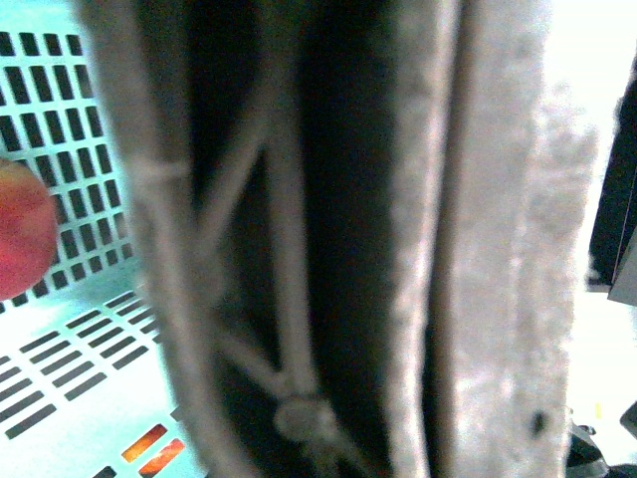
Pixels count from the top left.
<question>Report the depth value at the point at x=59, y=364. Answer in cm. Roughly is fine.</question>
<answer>23 centimeters</answer>
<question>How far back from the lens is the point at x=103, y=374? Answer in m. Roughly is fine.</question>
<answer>0.23 meters</answer>
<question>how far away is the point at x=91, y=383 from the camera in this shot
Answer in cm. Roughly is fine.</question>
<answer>22 centimeters</answer>
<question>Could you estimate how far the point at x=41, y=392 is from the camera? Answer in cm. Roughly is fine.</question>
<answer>22 centimeters</answer>
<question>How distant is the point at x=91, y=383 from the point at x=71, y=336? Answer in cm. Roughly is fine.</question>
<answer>5 centimeters</answer>
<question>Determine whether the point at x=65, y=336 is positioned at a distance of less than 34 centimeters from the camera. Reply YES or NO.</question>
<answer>YES</answer>
